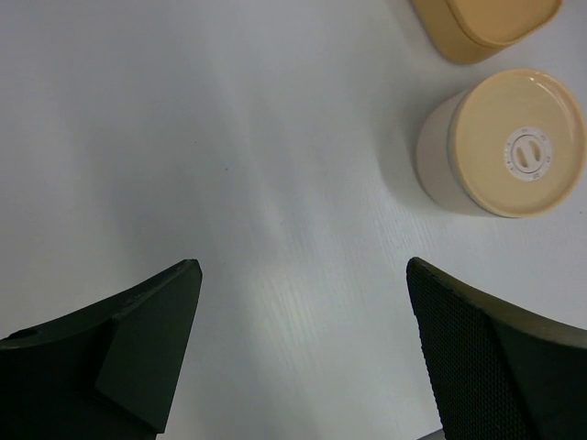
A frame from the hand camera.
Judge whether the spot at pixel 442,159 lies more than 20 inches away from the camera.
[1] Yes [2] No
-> 2
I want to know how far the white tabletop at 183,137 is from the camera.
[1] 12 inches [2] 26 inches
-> 1
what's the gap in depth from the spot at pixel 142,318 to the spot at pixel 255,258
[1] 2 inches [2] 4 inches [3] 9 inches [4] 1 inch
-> 3
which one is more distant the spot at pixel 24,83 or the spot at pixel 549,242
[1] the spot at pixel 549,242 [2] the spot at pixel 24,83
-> 1
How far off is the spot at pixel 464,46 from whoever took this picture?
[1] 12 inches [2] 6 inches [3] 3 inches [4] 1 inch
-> 1
